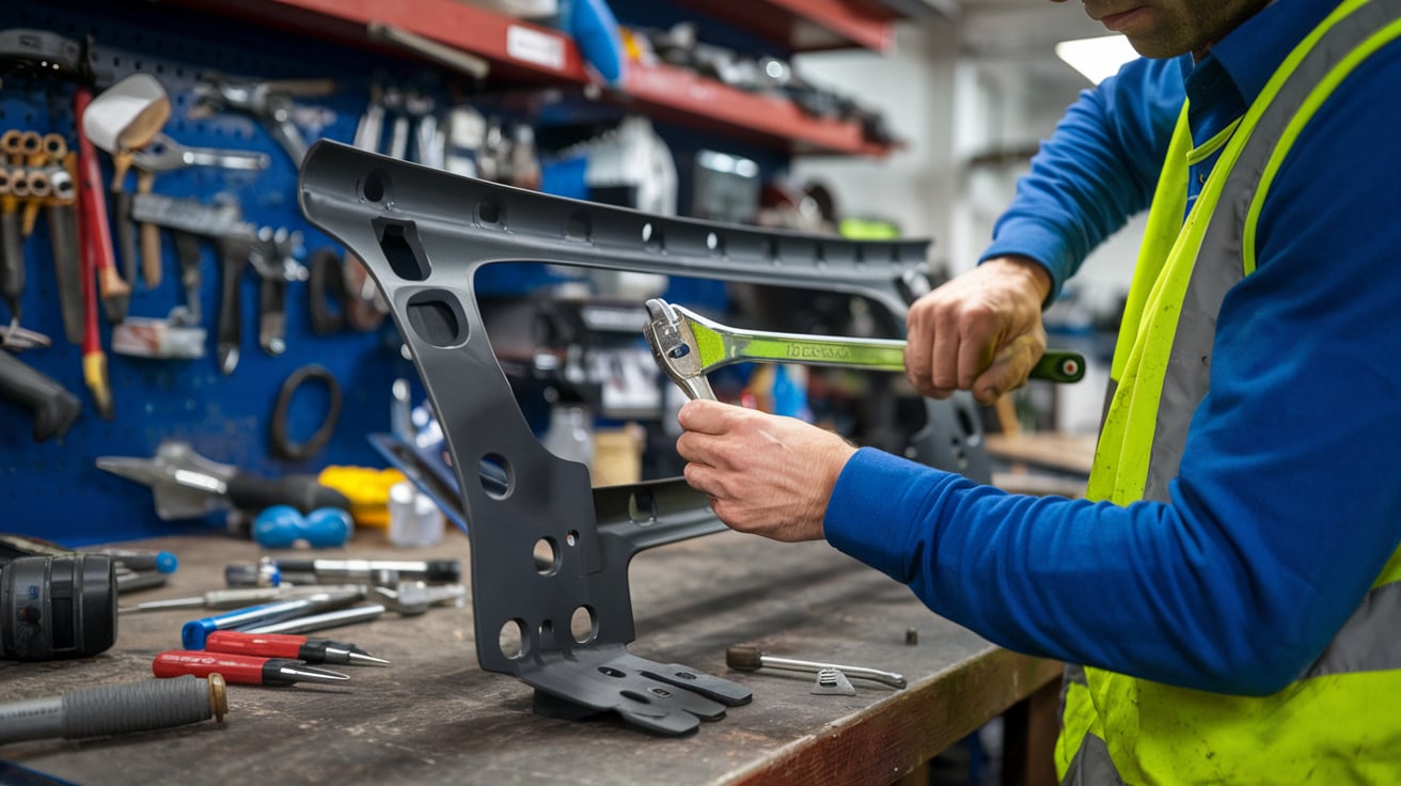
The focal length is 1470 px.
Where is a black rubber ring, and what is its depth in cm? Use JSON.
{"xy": [286, 404], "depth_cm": 159.9}
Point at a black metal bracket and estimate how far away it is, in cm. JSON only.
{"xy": [497, 434], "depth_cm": 91.6}
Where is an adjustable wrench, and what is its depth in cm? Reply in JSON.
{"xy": [735, 345], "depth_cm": 102.0}
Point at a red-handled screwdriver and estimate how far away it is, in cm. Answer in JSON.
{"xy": [240, 669], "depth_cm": 94.8}
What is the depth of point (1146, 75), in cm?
119.2
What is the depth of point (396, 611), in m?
1.168
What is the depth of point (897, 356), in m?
1.150
